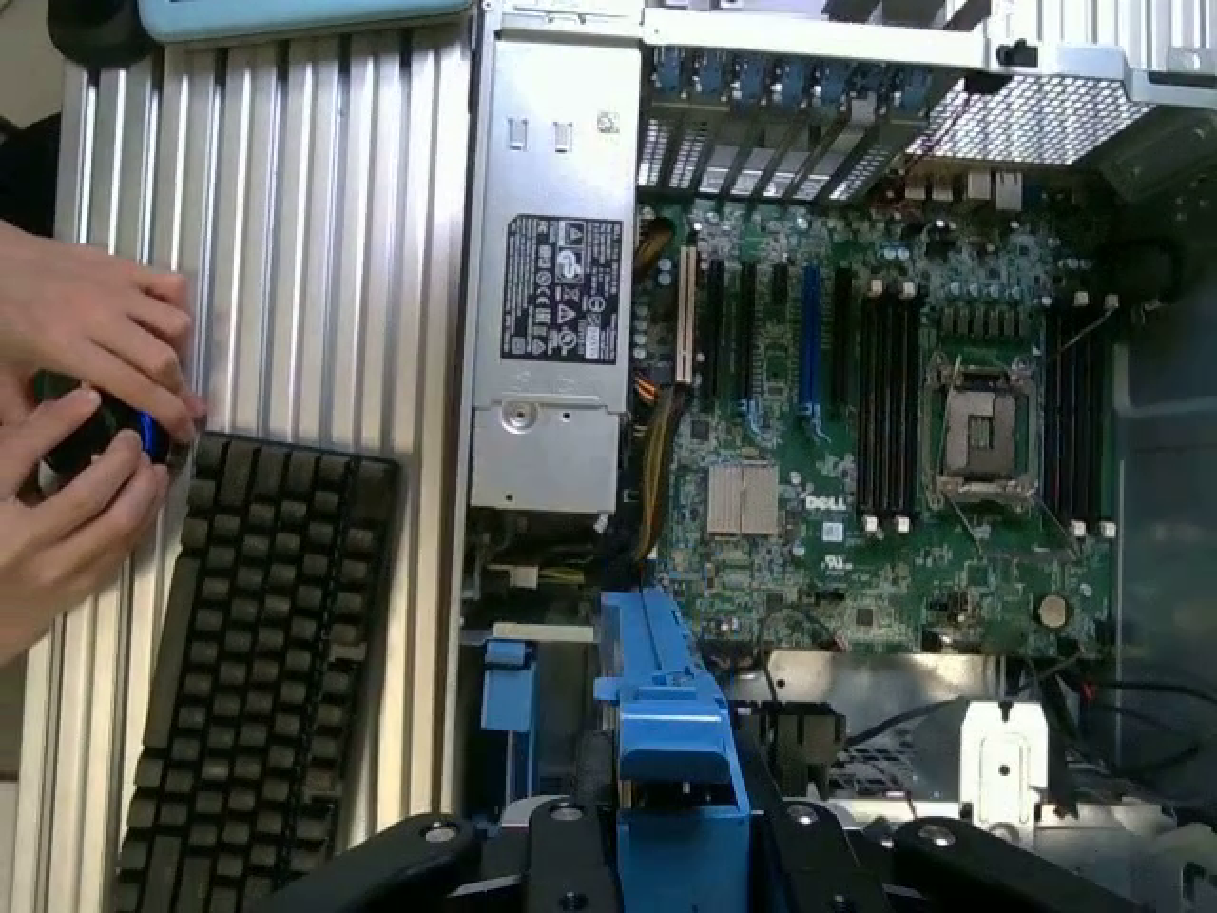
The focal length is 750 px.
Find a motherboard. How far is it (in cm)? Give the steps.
Location: (888, 485)
Endpoints: (872, 652), (875, 209)
Size in pixels = sqrt((875 - 872)**2 + (652 - 209)**2) = 443 px
Physical size ~ 28.8 cm
Depth = focal length * physical size / size in pixels = 750 * 28.8 / 443 = 48.8 cm
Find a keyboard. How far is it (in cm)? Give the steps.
Location: (280, 571)
Endpoints: (156, 668), (356, 705)
Size in pixels = sqrt((356 - 156)**2 + (705 - 668)**2) = 203 px
Physical size ~ 12.1 cm
Depth = focal length * physical size / size in pixels = 750 * 12.1 / 203 = 44.7 cm
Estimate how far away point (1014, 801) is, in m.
0.39
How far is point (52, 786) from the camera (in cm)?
47.7
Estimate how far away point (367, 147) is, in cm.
49.6
